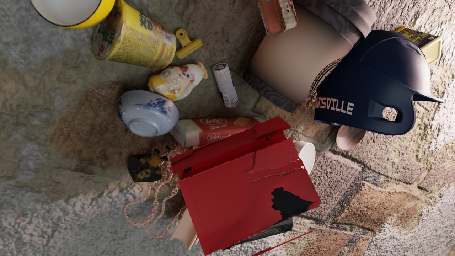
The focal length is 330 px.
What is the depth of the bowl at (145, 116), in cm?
58.6
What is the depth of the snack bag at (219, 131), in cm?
70.1
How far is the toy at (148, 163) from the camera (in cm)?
66.1
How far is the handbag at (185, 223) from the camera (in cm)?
76.3
